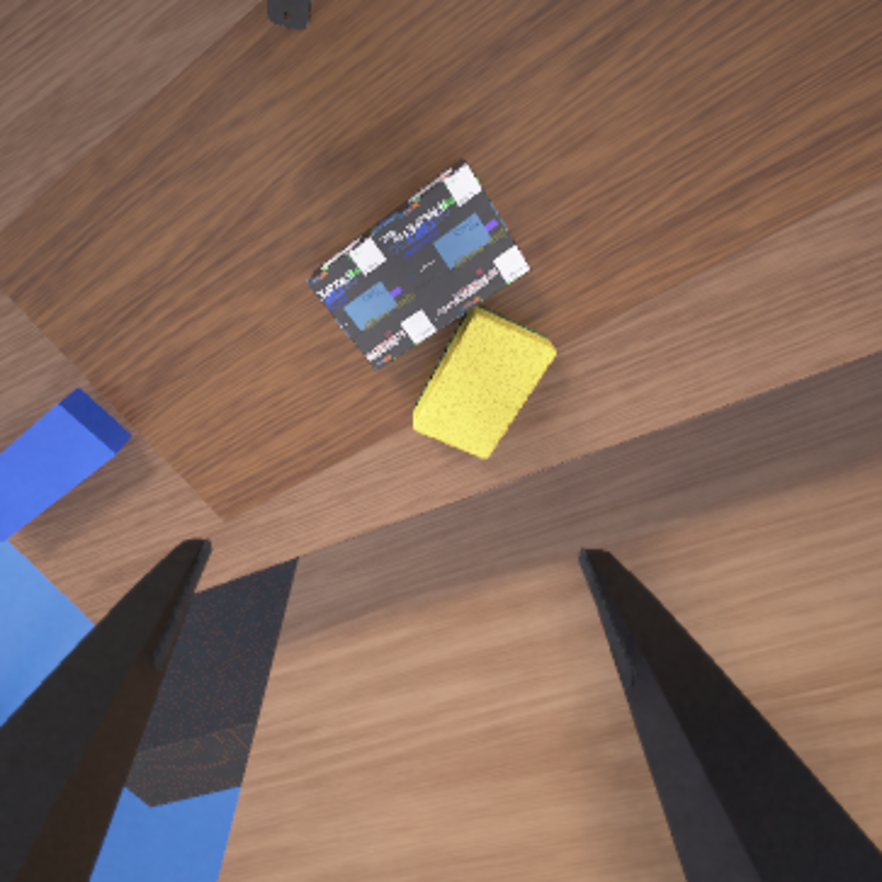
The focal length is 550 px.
The sponge at 482,382 lies ahead of the gripper tips, along the gripper axis, by 10.1 in.
The alignment correction needed for the spot at 406,42 in the gripper frame is 0.1 in right and 5.0 in up.
From the hand's current position, the sponge at 482,382 is to the right.
Relative to the jaws, the side-to-side position of the box at 419,266 is 0.5 in right.
The planar move that aligns the end effector with the spot at 834,23 is 9.5 in right and 5.3 in up.
Measured from the fingertips, the block at 42,465 is 16.7 in away.
